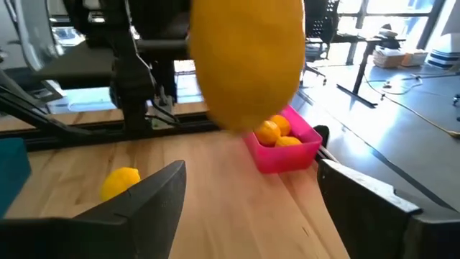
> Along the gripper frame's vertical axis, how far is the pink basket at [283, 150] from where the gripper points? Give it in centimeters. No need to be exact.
down: 13
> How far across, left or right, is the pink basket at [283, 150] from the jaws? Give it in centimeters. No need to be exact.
right: 8
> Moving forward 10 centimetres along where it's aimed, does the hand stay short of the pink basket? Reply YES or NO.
YES
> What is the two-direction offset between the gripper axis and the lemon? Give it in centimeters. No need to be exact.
left: 1 / up: 5
